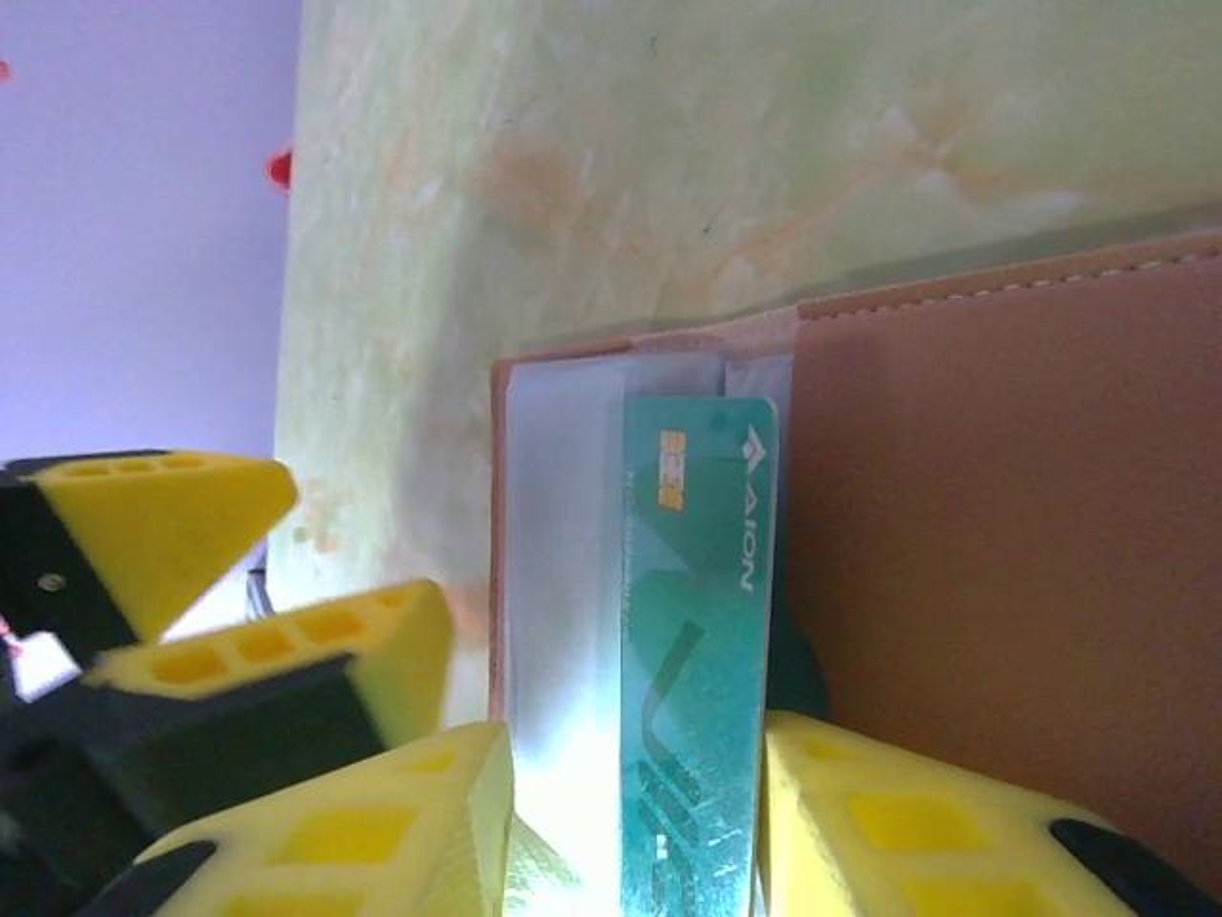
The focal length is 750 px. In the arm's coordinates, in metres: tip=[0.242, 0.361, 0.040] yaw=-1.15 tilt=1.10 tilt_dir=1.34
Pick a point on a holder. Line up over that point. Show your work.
Holder: at (993, 518)
Spot straight below the gripper: (630, 751)
Error right in the picture ~ 0.034 m
Error up in the picture ~ 0.027 m
Picture right, in the arm's axes = (cos(yaw), sin(yaw)) = (cos(-1.15), sin(-1.15)) = (0.408, -0.913)
Picture up, in the arm's axes = (-sin(yaw), cos(yaw)) = (0.913, 0.408)
Move = error right * picture right + error up * picture up = 0.034 * (0.408, -0.913) + 0.027 * (0.913, 0.408) = (0.039, -0.020) m
Goal = tip + move = (0.242, 0.361) + (0.039, -0.020) = (0.281, 0.341) m
Distance to move = sqrt(0.039**2 + (-0.020)**2) = 0.044 m
Lined up before moving (within 0.02 m)? 0.044 >= 0.02, so no
